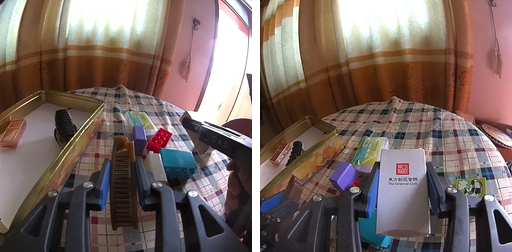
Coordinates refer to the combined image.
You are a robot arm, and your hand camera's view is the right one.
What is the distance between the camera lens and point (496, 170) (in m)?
0.135

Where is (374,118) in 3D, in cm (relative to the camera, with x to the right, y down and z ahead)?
(-3.2, -2.1, 36.8)

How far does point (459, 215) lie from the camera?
1.80 inches

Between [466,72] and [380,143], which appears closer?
[380,143]

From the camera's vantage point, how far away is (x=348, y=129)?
13.71 inches

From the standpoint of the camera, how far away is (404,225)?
0.231ft

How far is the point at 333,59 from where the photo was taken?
665 millimetres

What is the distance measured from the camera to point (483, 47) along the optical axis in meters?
0.458

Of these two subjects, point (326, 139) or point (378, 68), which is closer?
point (326, 139)

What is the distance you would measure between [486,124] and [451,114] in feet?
1.738

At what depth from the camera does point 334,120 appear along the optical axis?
40.5 centimetres

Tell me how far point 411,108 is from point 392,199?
1.029 ft

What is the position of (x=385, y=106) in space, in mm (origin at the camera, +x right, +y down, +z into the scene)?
(-2, -61, 412)

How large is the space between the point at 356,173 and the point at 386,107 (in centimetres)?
25.7

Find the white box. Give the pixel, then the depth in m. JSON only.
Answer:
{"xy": [403, 189], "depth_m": 0.090}

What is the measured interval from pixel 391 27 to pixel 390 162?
67.8 centimetres

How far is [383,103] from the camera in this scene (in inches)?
17.24

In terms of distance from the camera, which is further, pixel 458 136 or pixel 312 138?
pixel 312 138
